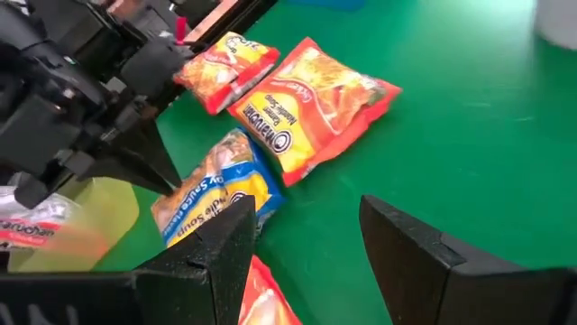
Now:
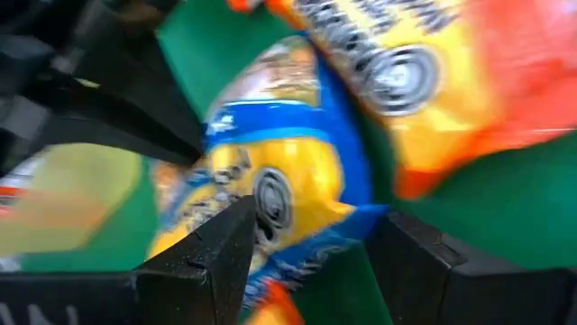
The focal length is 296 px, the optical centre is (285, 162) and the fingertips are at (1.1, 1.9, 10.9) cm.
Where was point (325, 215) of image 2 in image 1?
[263, 200]
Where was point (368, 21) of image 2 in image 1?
[271, 120]
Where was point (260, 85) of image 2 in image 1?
[227, 158]
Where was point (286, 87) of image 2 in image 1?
[238, 155]
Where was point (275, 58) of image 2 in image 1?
[229, 142]
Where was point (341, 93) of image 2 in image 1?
[259, 152]
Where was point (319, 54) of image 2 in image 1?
[249, 136]
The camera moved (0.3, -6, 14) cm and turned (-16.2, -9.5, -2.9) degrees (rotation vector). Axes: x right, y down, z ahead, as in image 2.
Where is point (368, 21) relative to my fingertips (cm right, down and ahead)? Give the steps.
Same point in image 1: (271, 120)
Lens distortion: small
Corrected for the turn = (271, 120) rotated by (16.2, 9.5, 2.9) degrees = (326, 28)
Shift in x = 326 − 368 = -42 px
Pixels from centre = 326 − 285 = 41 px
Depth = (focal length × move right − pixels from centre × move ahead) ÷ shift = (296 × 0.3 − 41 × 14) ÷ (-42) = (88.8 − 574) ÷ (-42) = -485.2 ÷ (-42) = 11.6 cm
Right of the camera = (x − centre x) × depth ÷ focal length = (368 − 285) × 11.6 ÷ 296 = 3.3 cm
Down from the camera = (y − centre y) × depth ÷ focal length = (21 − 162) × 11.6 ÷ 296 = -5.5 cm
Offset = (right, down, depth) − fingertips = (3.3, -5.5, 11.6) − (1.1, 1.9, 10.9) = (2.2, -7.4, 0.7) cm
Between the fingers? no
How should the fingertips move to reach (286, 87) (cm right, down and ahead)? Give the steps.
Same point in image 1: (238, 155)
Lens distortion: small, but the parallax is too slight for a reliable depth
Depth ≈ 12.0 cm
Right of the camera = (x − centre x) × depth ÷ focal length = (286 − 285) × 12.0 ÷ 296 = 0.0 cm
Down from the camera = (y − centre y) × depth ÷ focal length = (87 − 162) × 12.0 ÷ 296 = -3.0 cm
Offset = (right, down, depth) − fingertips = (0.0, -3.0, 12.0) − (1.1, 1.9, 10.9) = (-1.1, -4.9, 1.1) cm
Between the fingers? no
